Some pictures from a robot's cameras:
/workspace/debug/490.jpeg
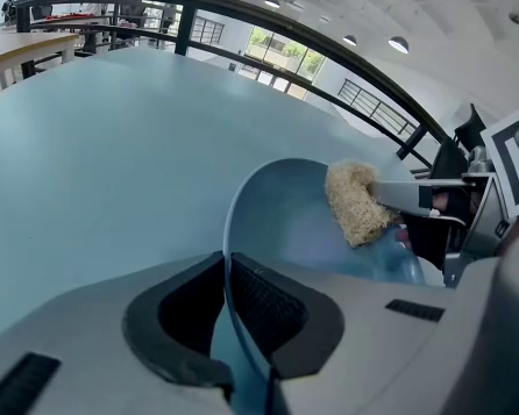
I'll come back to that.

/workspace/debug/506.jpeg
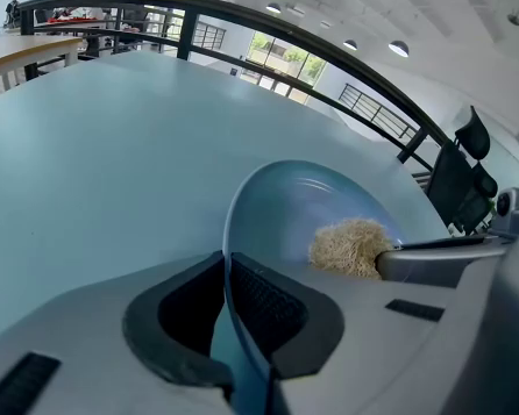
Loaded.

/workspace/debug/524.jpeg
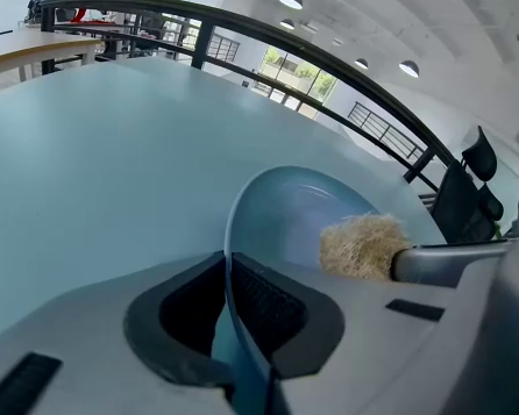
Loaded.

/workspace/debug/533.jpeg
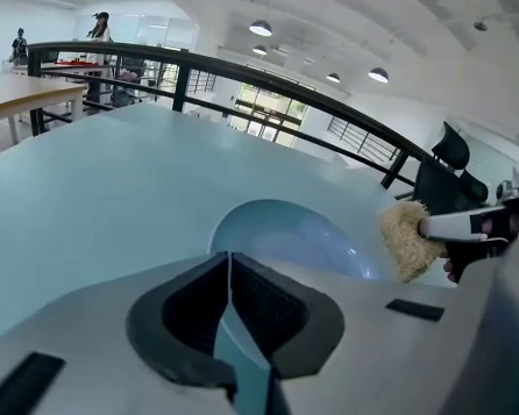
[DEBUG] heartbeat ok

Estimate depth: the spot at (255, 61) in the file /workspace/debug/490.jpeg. 24.2 inches
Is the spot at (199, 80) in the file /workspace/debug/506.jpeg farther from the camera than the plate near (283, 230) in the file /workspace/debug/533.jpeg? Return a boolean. true
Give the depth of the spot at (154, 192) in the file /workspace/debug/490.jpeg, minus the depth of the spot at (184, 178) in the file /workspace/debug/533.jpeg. -6.5 inches
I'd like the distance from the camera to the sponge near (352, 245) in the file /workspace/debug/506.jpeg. 6.0 inches
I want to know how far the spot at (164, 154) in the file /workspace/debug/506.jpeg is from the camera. 6.6 inches
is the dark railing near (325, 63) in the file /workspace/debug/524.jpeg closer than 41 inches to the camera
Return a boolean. true
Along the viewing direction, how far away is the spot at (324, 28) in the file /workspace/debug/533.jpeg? 125.3 inches
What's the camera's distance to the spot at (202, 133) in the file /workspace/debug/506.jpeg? 8.6 inches
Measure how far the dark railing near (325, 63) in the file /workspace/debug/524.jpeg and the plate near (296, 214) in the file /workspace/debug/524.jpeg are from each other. 30.1 inches
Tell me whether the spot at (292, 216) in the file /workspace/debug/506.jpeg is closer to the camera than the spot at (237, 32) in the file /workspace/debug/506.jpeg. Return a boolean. true
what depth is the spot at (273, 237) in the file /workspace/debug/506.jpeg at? 6.4 inches
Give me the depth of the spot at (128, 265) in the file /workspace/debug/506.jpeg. 3.9 inches
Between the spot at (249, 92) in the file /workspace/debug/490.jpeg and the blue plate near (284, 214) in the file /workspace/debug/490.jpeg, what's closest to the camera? the blue plate near (284, 214) in the file /workspace/debug/490.jpeg
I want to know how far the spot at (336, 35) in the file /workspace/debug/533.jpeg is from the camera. 129.3 inches
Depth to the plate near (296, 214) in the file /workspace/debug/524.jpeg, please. 7.5 inches
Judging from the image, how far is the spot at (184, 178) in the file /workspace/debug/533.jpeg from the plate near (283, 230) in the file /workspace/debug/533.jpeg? 7.8 inches
